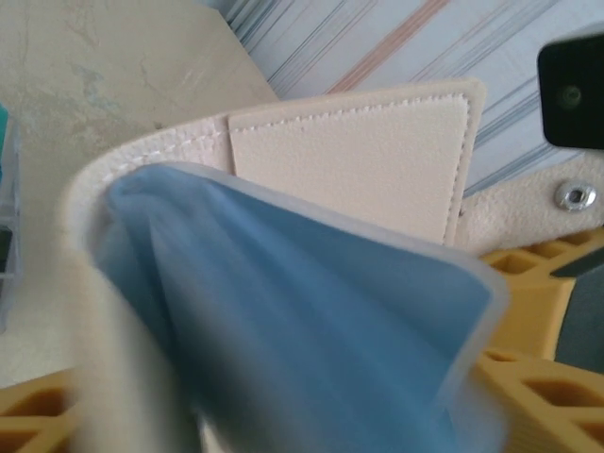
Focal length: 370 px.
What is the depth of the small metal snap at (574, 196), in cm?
10.8
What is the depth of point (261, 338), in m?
0.069
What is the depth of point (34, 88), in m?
0.323
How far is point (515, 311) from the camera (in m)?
0.099
